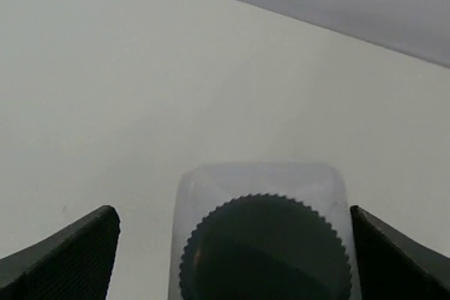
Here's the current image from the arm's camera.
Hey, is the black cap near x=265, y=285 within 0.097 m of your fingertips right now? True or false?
true
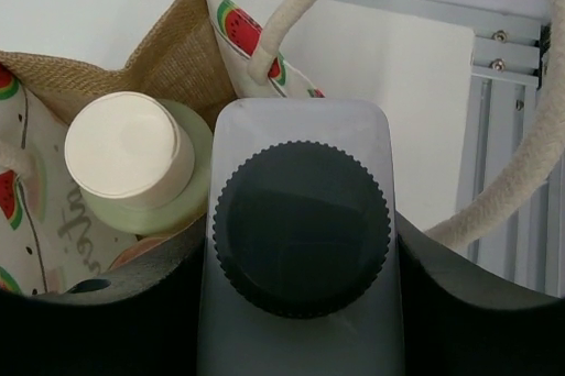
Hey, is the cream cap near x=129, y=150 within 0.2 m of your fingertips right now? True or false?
true
